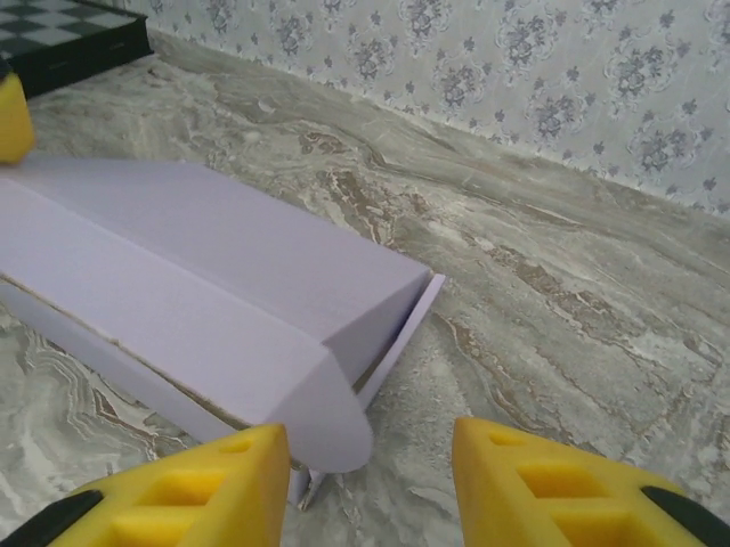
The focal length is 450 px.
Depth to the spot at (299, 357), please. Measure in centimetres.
About 13.4 centimetres.
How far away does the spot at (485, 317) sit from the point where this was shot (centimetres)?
About 30.1 centimetres.
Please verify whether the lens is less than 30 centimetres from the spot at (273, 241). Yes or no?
Yes.
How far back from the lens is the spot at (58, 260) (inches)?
About 6.2 inches.
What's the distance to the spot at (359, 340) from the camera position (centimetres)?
About 17.6 centimetres.
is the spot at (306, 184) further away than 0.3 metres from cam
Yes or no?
Yes.
